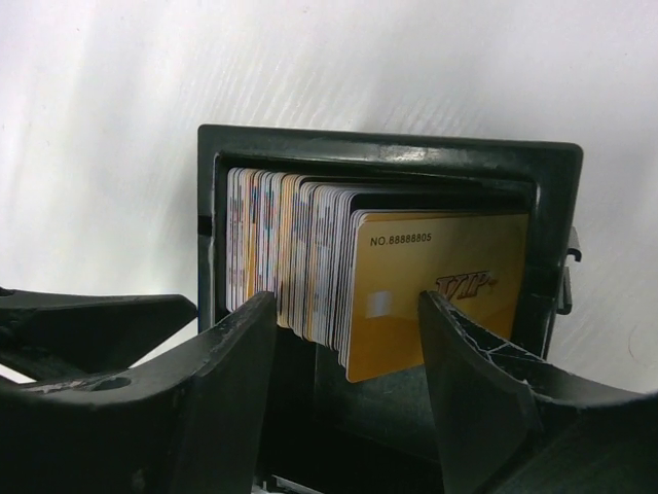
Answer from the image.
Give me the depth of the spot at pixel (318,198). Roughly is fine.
14 cm
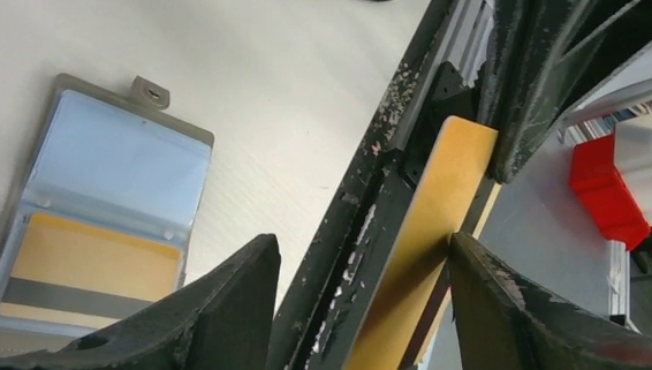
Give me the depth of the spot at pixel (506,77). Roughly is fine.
13 cm
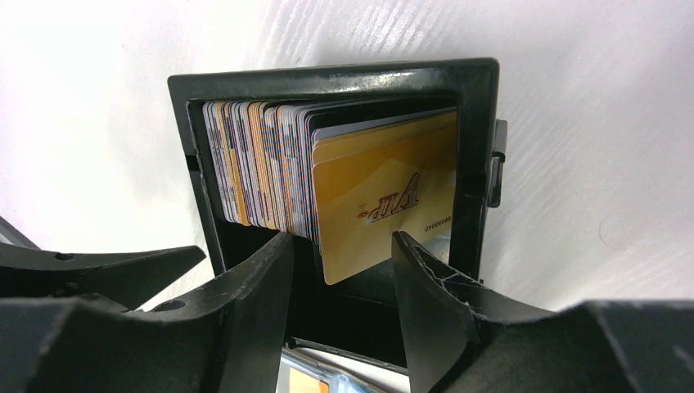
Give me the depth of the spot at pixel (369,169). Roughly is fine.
13 cm
